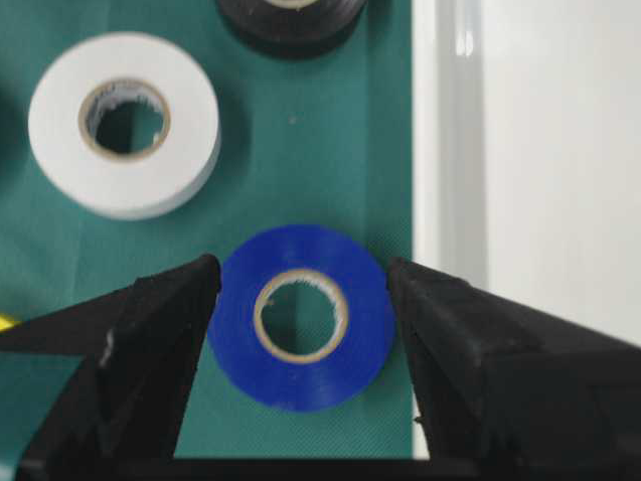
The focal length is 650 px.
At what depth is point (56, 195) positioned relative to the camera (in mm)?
277

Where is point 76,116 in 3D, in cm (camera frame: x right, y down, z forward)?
(-9.9, -5.1, 26.7)

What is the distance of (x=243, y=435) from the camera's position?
0.866 ft

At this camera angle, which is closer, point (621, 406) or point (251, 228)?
point (621, 406)

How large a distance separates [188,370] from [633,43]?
27.9 cm

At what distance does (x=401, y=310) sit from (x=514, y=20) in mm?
221

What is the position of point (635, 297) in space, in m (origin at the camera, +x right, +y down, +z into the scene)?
(0.138, 0.025, 0.288)

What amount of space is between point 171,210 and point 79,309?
0.576 feet

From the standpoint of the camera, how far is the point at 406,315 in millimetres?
133

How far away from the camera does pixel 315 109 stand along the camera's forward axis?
0.295m

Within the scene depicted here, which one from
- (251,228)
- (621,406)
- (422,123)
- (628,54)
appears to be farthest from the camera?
(628,54)

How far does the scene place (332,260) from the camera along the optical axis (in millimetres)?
266

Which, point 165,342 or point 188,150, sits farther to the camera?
point 188,150

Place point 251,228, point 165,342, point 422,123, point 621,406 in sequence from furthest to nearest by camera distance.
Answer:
point 251,228, point 422,123, point 165,342, point 621,406

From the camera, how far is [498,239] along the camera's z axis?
286mm

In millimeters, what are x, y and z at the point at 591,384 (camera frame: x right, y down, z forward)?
(34, 18, 81)

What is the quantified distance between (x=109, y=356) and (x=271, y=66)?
230 mm

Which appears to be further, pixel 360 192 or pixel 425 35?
pixel 360 192

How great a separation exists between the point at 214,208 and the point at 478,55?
0.460 feet

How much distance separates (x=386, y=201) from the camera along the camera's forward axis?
0.948 ft

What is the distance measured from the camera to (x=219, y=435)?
26.3 cm

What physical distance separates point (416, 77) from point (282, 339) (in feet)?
0.390

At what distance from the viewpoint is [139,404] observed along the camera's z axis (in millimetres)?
121
